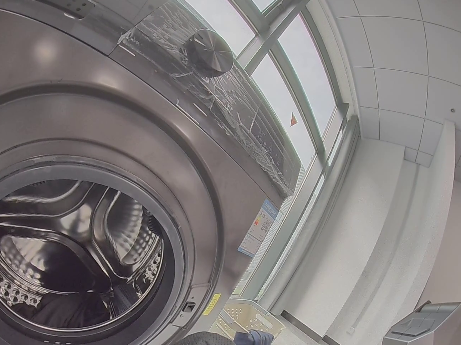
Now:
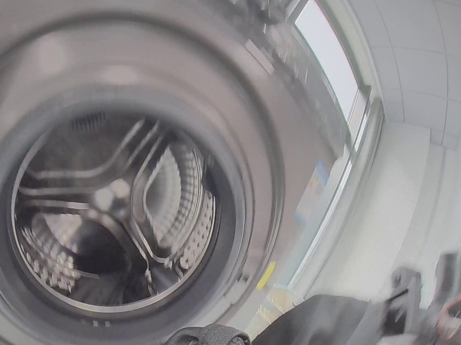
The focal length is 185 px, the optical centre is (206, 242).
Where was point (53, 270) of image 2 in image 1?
[20, 287]
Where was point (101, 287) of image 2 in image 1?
[65, 306]
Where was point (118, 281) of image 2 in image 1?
[81, 299]
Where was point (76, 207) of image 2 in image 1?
[41, 230]
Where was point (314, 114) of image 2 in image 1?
[260, 158]
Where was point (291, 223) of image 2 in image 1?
[235, 259]
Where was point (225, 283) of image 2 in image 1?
[170, 314]
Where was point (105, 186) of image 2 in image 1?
[66, 215]
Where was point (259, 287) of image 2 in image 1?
[206, 312]
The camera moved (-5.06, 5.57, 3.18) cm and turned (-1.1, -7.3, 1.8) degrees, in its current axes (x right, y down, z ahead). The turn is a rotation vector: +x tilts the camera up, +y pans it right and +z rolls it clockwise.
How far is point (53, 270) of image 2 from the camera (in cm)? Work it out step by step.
Same point in image 1: (20, 287)
Lens distortion: too large to triangulate
Depth ≈ 37.5 cm
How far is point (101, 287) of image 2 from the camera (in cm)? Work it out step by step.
Same point in image 1: (65, 306)
Lens distortion: too large to triangulate
Depth ≈ 36.1 cm
